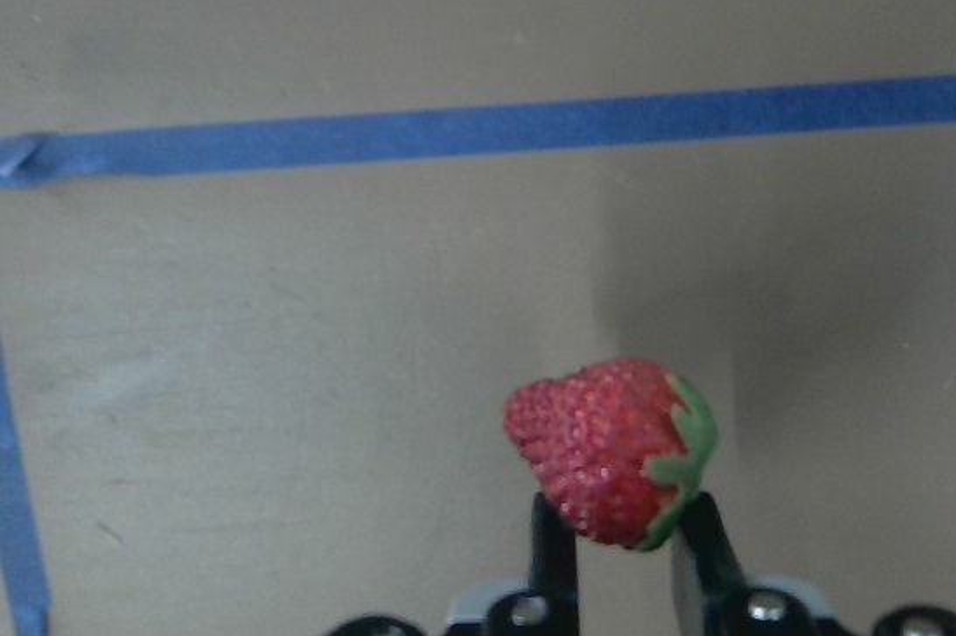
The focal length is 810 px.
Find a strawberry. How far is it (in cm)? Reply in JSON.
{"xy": [616, 437], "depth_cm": 13.7}
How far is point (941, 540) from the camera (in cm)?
19.3
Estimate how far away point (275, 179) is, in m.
0.17
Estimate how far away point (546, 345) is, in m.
0.18
